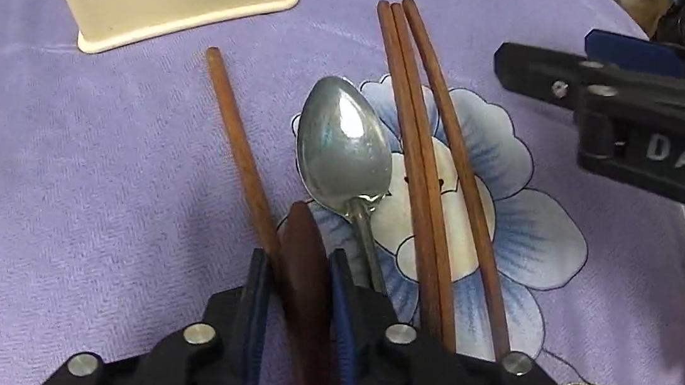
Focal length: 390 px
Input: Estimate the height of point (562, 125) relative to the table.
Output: ~0cm
